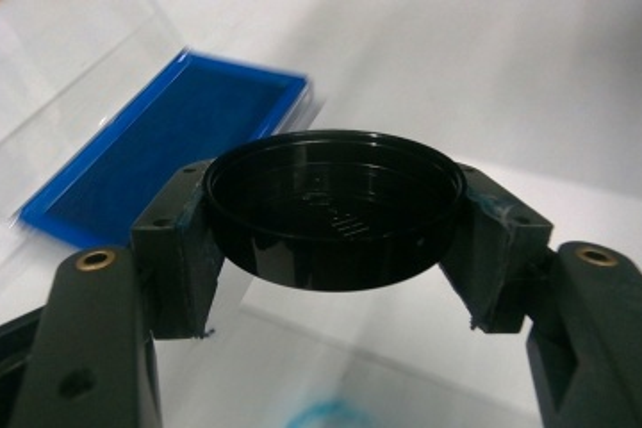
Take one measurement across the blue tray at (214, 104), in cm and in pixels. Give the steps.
True size ≈ 12.9 cm
Opposite edges: (72, 243), (250, 68)
Size in the image = √((250 - 72)² + (243 - 68)²) = 250 px
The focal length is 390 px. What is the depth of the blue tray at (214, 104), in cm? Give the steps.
Depth = focal length · true size / size in the image = 390 · 12.9 / 250 = 20.1 cm
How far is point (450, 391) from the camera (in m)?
0.131
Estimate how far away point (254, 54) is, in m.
0.253
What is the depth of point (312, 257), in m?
0.065
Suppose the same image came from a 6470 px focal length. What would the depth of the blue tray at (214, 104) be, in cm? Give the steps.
Depth = focal length · true size / size in the image = 6470 · 12.9 / 250 = 333.9 cm
